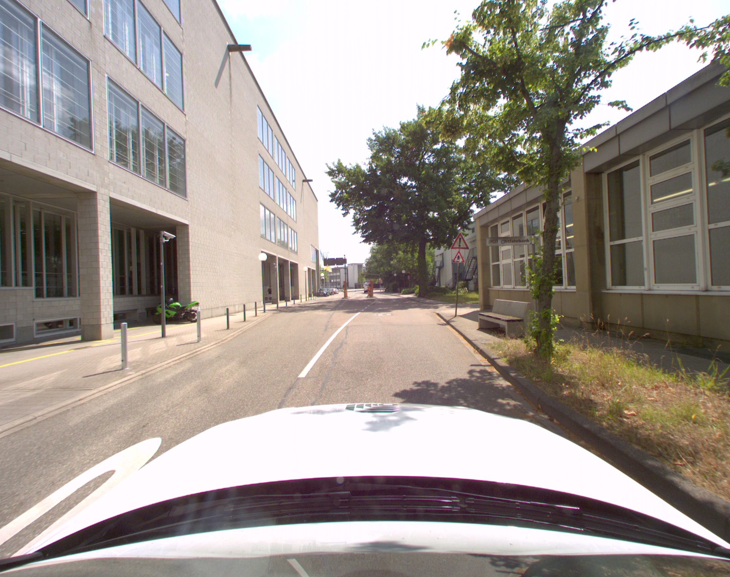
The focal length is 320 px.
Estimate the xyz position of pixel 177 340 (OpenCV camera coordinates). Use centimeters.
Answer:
(-583, 160, 998)

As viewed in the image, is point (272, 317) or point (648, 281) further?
point (272, 317)

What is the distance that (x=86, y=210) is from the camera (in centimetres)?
1023

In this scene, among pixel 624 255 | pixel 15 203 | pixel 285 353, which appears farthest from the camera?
pixel 15 203

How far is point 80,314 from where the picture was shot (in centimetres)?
1249

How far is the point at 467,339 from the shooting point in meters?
8.25

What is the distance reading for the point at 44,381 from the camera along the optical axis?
5.75 m

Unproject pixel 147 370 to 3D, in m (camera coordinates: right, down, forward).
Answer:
(-4.38, 1.62, 6.48)

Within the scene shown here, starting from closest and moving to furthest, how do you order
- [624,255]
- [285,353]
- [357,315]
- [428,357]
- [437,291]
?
[428,357]
[285,353]
[624,255]
[357,315]
[437,291]

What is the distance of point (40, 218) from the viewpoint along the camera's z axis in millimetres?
11409

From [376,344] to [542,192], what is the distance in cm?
494

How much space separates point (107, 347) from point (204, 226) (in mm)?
9689

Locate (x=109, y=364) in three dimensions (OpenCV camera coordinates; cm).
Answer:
(-550, 162, 693)

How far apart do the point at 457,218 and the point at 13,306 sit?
30636 mm

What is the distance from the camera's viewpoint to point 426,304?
24.3 meters

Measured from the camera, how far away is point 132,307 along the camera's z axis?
50.2ft

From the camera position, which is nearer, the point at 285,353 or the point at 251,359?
the point at 251,359

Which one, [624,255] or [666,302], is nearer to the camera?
[666,302]

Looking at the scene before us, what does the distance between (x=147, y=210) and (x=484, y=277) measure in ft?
50.4

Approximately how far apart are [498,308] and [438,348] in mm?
3266

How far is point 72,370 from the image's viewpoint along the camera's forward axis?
6554 mm

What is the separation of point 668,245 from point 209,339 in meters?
13.5

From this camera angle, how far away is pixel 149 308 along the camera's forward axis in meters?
16.5
